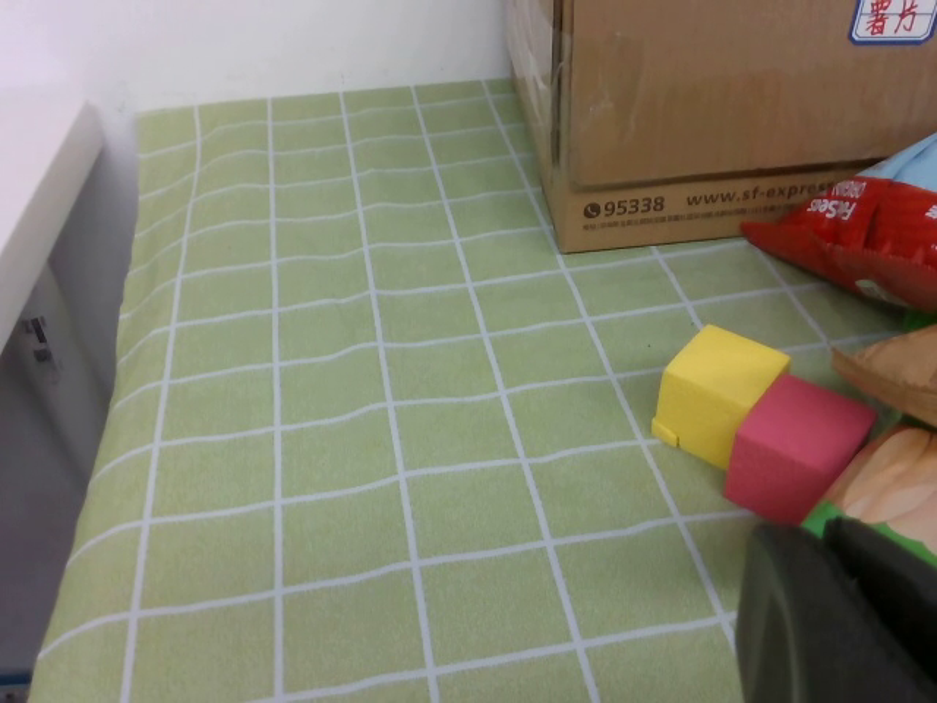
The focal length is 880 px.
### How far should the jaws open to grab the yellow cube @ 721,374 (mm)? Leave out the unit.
34

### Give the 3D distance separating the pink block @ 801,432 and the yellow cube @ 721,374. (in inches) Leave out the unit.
1.5

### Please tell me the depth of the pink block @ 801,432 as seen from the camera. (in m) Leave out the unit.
0.307

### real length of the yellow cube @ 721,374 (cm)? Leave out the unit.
4.9

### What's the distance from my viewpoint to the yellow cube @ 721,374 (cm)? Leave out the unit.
33.3

